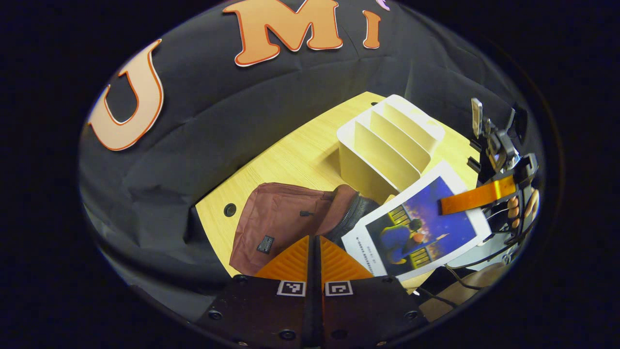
estimated depth of the point at (303, 260) ... 99 millimeters
the point at (325, 80) to the point at (282, 199) depth separation ... 92 millimeters
which farther the point at (331, 281) vs the point at (304, 163) ... the point at (304, 163)
sensor-to-point at (283, 87) distance ... 418 millimeters
depth reading for the point at (242, 85) ... 315 millimeters
